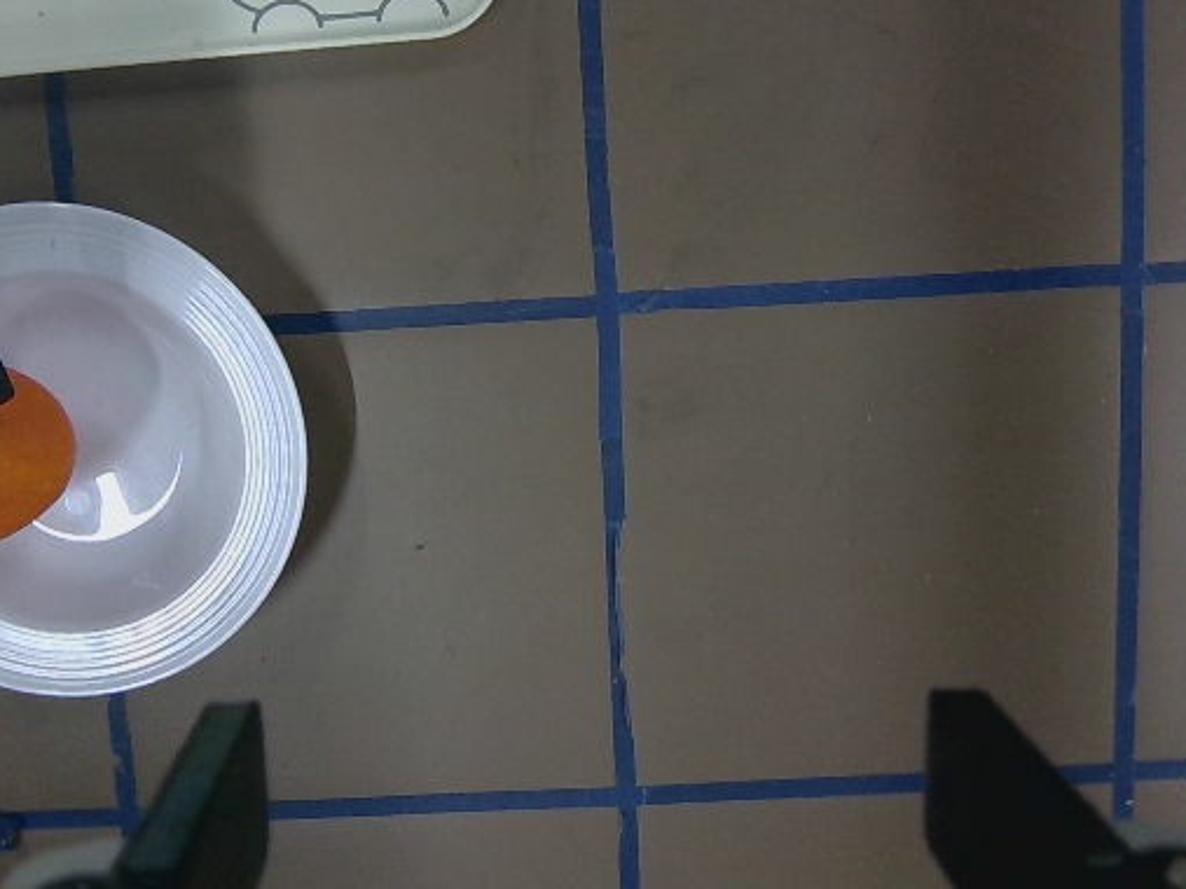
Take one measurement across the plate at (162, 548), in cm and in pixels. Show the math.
Real size: about 22.4 cm
Edge pixels: (33, 690), (109, 212)
Size in the image = sqrt((109 - 33)^2 + (690 - 212)^2) = 484 px
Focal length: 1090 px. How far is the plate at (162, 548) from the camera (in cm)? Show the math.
Distance = focal length * real size / size in the image = 1090 * 22.4 / 484 = 50.4 cm
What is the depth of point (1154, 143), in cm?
48.2
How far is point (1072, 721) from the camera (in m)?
0.52
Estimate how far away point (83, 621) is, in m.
0.51
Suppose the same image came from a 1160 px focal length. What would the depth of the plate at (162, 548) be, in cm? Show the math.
Distance = focal length * real size / size in the image = 1160 * 22.4 / 484 = 53.7 cm
